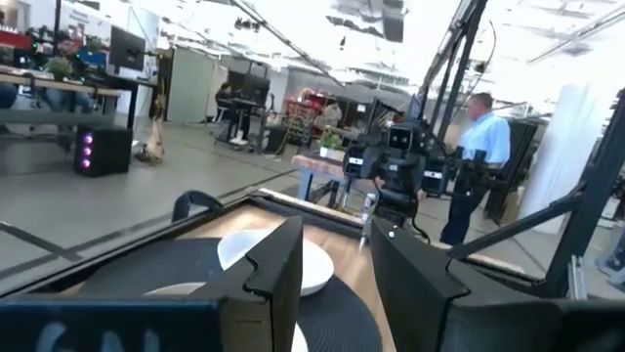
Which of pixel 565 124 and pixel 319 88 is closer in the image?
pixel 565 124

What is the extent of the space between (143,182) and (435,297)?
139.86 inches

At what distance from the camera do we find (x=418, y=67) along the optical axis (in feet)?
15.064

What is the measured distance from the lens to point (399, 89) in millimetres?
4727

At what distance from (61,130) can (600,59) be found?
6.147m

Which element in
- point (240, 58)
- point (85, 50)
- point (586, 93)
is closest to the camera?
point (85, 50)

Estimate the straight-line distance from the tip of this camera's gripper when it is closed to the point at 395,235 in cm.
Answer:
2.3

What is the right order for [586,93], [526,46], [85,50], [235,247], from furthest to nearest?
[526,46] > [586,93] > [85,50] > [235,247]

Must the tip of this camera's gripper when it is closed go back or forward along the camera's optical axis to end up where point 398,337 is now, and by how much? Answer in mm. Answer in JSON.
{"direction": "back", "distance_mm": 26}

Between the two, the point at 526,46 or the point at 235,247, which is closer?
the point at 235,247

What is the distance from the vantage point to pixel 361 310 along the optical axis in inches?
18.83

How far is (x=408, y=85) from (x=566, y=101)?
1.932 meters

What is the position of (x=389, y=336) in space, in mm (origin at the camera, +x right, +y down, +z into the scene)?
(102, 217, 432)

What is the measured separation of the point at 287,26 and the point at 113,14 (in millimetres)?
2372

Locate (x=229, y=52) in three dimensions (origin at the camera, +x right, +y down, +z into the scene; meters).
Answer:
(-1.427, -2.105, 5.236)

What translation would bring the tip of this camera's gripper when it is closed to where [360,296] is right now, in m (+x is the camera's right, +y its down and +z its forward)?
(0.065, 0.174, 0.409)

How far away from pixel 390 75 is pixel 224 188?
2.968m

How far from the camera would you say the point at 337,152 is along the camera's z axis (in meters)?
2.087

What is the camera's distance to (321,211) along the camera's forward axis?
2.881 ft

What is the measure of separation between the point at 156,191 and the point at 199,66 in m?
3.065

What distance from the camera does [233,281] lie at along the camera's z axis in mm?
62

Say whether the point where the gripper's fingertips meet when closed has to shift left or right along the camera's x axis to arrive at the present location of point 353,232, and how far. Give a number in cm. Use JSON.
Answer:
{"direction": "right", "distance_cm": 8.4}

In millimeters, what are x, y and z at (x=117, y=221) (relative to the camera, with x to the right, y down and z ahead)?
(-1418, 305, 2257)

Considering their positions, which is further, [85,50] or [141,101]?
[141,101]

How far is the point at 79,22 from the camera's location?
3.552m

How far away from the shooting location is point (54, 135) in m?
3.620

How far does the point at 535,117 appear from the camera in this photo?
4.276 meters
